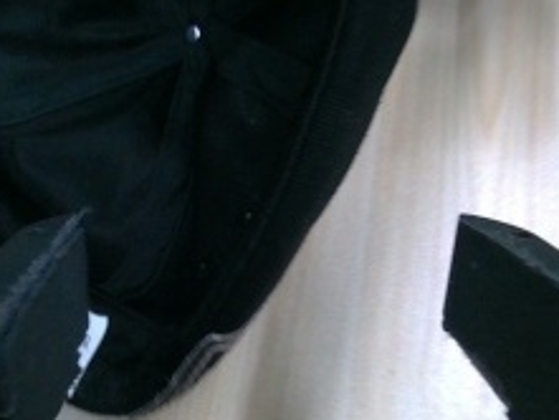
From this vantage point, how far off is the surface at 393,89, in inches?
~8.7 in
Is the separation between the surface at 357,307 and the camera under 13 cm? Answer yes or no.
no
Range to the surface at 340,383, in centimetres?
~16.9 cm
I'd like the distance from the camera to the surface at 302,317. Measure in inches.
~7.0 in
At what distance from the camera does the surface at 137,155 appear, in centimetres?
~19.7 cm
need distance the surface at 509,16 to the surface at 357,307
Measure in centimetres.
~14.6 cm
